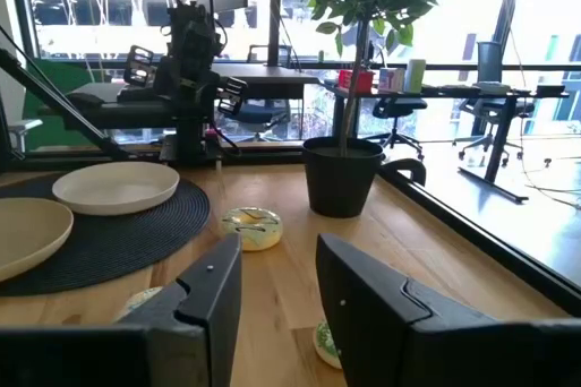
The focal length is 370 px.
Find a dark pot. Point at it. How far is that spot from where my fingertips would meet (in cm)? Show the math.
Where the fingertips would meet: pixel (284, 247), depth ≈ 10.9 cm
Dark pot: pixel (340, 177), depth ≈ 51.0 cm
Forward = object depth - fingertip depth = 51.0 - 10.9 = 40.1 cm
Right of the fingertips ≈ 11.6 cm
Down from the fingertips ≈ -3.0 cm
Straight-line distance = √(forward² + right² + down²) = √(40.1² + 11.6² + (-3.0)²) = 41.9 cm
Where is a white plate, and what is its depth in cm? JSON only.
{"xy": [119, 188], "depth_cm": 62.4}
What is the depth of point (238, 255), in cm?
9.2
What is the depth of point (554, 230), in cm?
232.8
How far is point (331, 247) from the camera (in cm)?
9.3
